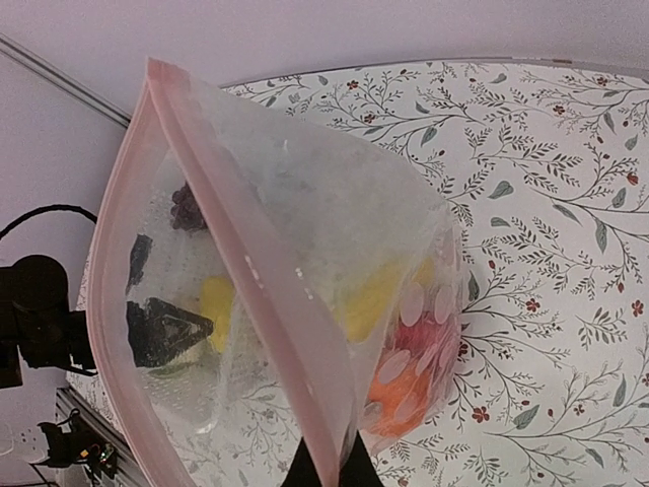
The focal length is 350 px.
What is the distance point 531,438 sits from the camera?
274 mm

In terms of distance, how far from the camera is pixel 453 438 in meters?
0.309

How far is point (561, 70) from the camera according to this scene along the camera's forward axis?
0.355 m

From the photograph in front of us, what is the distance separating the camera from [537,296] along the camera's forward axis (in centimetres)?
31.3

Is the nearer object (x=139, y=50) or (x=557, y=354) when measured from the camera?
(x=557, y=354)

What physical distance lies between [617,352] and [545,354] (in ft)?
0.280

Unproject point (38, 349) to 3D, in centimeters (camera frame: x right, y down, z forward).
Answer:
(-26.3, 9.8, 22.9)

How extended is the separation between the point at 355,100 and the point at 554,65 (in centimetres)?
29.7

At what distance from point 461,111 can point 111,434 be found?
0.824 meters

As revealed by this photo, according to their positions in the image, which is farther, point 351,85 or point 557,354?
point 351,85

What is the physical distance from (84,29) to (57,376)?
2.633 ft

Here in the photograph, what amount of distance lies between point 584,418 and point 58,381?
3.448ft

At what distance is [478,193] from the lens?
1.212ft

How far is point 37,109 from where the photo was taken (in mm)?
565

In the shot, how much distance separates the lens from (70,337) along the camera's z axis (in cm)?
25.4

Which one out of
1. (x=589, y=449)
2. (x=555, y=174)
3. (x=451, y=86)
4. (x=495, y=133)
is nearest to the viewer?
(x=589, y=449)

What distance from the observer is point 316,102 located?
50.6cm

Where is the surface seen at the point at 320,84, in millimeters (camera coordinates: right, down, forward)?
(-8, -250, 514)

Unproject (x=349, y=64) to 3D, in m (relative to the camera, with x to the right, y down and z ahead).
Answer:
(0.038, -0.288, 0.511)

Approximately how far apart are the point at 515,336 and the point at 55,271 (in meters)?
0.438

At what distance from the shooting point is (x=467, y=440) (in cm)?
30.2

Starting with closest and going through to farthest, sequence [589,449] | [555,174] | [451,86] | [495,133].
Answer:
[589,449]
[555,174]
[495,133]
[451,86]

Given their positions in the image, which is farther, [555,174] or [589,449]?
[555,174]
